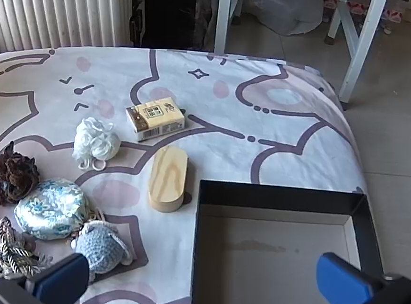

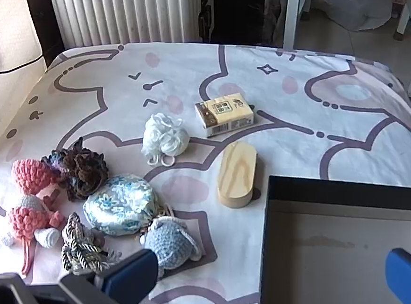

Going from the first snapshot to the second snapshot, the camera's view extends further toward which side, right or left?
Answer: left
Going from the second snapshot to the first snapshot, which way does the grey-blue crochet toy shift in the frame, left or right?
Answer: left
